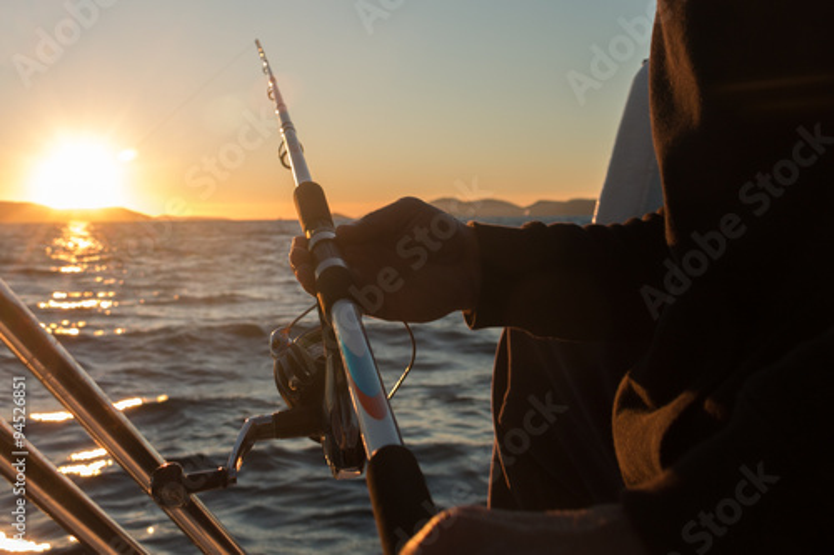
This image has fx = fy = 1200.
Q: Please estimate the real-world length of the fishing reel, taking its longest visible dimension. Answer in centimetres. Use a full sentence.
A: Taking its longest dimension, the fishing reel measures about 15.0 cm.
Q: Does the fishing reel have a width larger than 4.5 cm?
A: Yes.
